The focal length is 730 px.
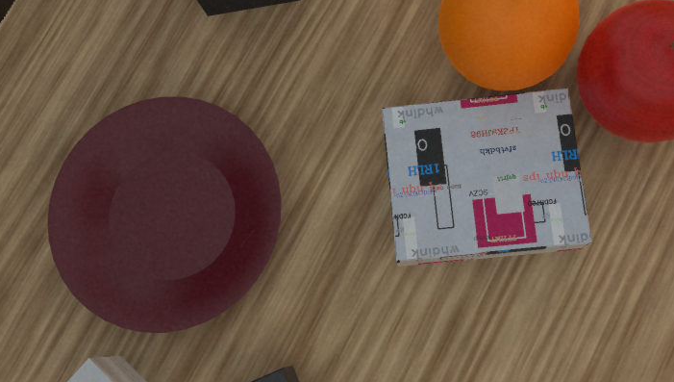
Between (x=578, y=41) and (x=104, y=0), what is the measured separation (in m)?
0.32

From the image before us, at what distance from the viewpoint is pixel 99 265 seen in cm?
45.2

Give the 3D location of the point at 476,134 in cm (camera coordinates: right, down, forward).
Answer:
(8.1, -3.3, 42.0)

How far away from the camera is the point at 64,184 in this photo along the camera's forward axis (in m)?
0.46

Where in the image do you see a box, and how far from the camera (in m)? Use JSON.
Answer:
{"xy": [485, 178], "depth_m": 0.415}

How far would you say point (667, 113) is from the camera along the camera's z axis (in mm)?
379

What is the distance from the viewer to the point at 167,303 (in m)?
0.44

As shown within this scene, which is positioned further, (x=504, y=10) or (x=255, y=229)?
(x=255, y=229)

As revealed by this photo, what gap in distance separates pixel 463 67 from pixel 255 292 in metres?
0.18

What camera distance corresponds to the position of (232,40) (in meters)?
0.48

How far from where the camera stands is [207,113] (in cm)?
45.5

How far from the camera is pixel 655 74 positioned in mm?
373

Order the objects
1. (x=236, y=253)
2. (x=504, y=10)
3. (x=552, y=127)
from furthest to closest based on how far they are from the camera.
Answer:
(x=236, y=253) > (x=552, y=127) > (x=504, y=10)

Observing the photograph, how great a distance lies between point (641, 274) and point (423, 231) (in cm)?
13.3

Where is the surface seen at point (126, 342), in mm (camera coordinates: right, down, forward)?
(-129, 93, 451)

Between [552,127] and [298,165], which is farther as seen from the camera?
[298,165]

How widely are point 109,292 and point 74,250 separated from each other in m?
0.04

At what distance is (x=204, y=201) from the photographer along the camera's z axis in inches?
18.06

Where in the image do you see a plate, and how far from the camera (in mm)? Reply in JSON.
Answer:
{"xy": [164, 215], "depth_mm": 460}
